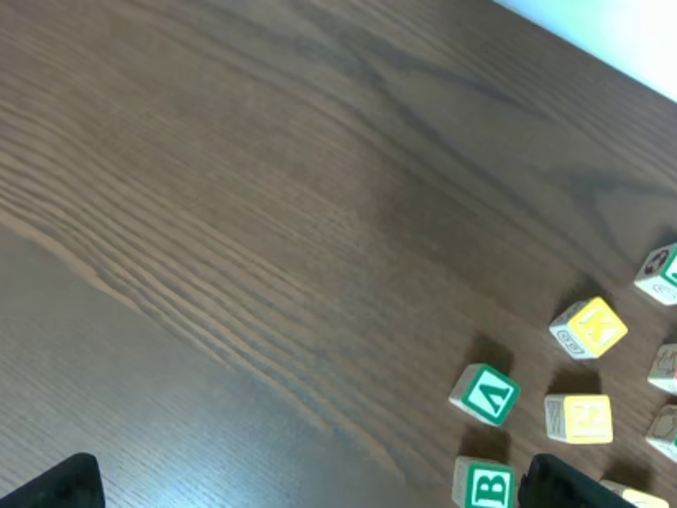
[request] With respect to the yellow block located at (597, 327), does a leftward slide of the gripper in the camera image move it toward it or away from it?
[reply] away from it
[request] From which side should air be blown at the yellow block located at (597, 327) to move it toward the photo's middle, left or right?
[reply] right
[request] If the gripper is at the image centre, which way, left or right, must it move in the image to get away from the green-edged cube located at (485, 393)?
[reply] left
